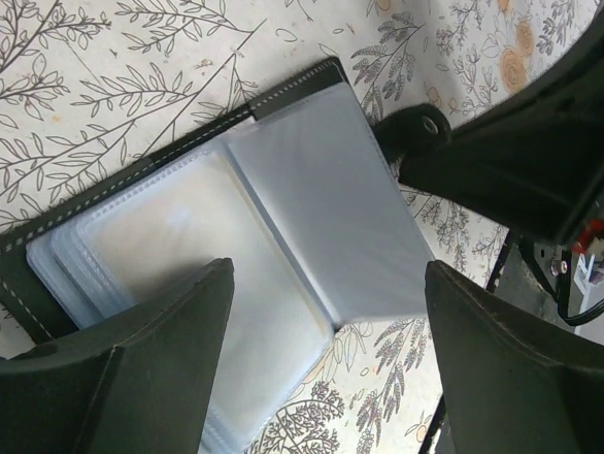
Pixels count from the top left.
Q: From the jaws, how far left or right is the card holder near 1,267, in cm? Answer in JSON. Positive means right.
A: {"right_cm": -9.2}
